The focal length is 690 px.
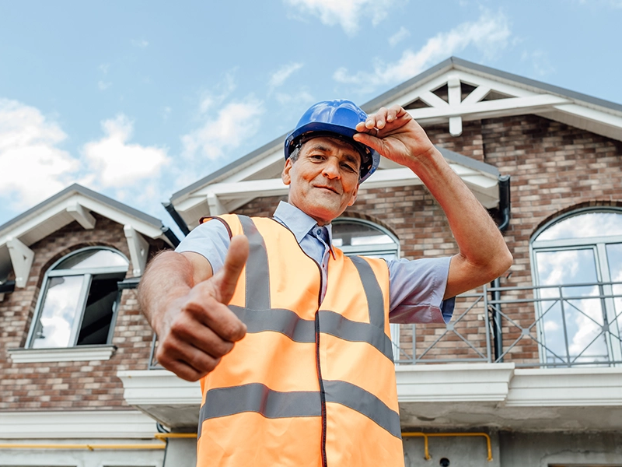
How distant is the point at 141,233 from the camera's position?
32.5ft

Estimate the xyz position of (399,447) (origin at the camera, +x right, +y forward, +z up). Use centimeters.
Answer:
(24, 191, -59)

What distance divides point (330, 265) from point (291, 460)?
0.71 metres

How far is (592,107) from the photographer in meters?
9.21

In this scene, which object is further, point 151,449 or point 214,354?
point 151,449

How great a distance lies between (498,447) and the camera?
7684 mm

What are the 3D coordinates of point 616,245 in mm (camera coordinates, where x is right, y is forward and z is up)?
(3843, 8735, -152)

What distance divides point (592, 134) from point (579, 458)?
4.41m

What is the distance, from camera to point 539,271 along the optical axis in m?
8.74

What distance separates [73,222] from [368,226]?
15.6 ft

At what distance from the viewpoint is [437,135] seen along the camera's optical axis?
10.1 meters

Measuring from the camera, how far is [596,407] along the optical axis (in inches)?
277

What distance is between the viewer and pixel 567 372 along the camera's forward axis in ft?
23.2

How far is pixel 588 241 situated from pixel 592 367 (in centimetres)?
218

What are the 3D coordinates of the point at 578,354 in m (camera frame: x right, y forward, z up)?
(3.09, 8.01, -1.40)

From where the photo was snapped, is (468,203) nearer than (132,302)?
Yes

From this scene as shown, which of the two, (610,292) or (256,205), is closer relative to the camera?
(610,292)

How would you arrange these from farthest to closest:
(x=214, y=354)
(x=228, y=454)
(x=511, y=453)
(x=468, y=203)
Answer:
(x=511, y=453) > (x=468, y=203) > (x=228, y=454) > (x=214, y=354)

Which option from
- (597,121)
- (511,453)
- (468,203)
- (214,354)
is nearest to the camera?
(214,354)

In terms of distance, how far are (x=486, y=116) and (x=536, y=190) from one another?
1341mm

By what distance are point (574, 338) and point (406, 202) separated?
2749 millimetres

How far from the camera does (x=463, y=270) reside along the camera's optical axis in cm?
235

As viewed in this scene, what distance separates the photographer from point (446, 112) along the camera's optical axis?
9786 mm
